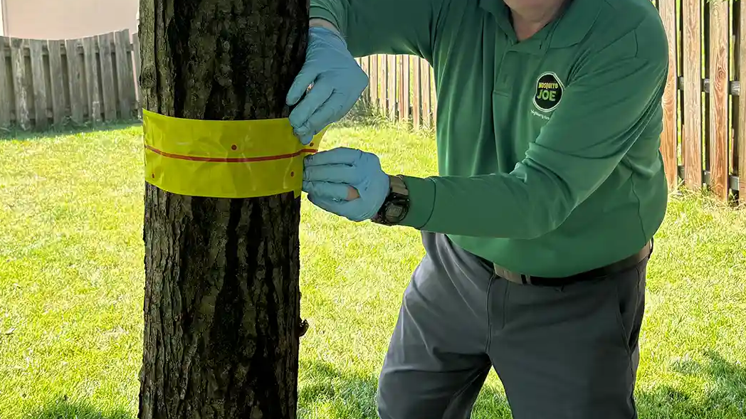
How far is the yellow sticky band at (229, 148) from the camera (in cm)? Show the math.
Endpoints: (143, 139), (317, 149)
Physical span ≈ 35.5 cm
Apparent span = √((317 − 143)² + (149 − 139)²) = 174 px
Focal length ≈ 890 px
Depth = focal length × physical span / apparent span = 890 × 35.5 / 174 = 181.6 cm
